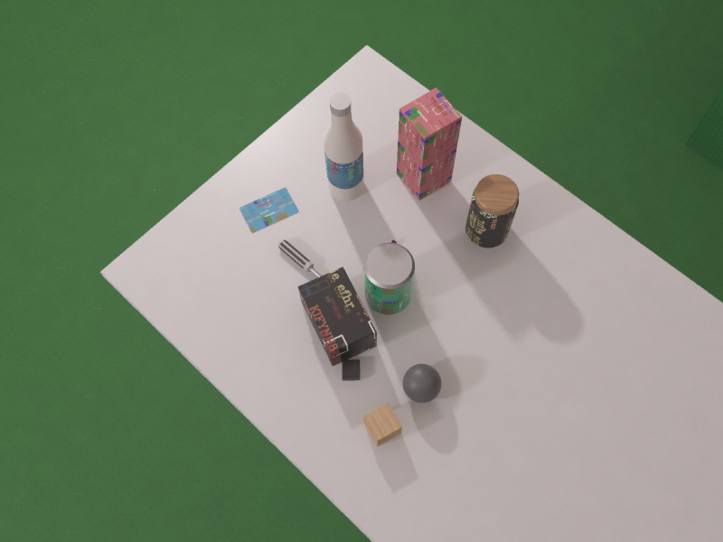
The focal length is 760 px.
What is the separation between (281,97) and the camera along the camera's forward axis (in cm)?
222.7

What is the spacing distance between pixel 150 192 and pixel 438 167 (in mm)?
1138

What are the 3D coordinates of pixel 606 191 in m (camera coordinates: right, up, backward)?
(0.669, 0.218, -2.076)

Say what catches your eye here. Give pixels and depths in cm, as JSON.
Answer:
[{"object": "card", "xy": [268, 210], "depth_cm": 126.4}, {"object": "screwdriver", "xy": [297, 256], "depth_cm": 120.9}]

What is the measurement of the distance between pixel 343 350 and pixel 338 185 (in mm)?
280

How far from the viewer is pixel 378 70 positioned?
1.381 metres

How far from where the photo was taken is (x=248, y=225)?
125.3cm

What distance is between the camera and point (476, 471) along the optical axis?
1082mm

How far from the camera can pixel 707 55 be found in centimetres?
226.2

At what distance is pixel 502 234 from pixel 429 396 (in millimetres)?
286

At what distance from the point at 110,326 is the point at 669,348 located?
1.355 m

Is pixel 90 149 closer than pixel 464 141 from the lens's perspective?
No

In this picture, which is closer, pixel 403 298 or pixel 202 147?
pixel 403 298

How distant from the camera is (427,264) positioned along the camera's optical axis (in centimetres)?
121.9

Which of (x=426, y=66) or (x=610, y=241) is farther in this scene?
(x=426, y=66)

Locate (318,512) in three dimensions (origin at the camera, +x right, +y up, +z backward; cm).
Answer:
(-9.8, -55.2, -173.9)

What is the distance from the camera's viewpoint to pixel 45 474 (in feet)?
5.860

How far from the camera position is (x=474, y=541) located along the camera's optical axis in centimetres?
104.3
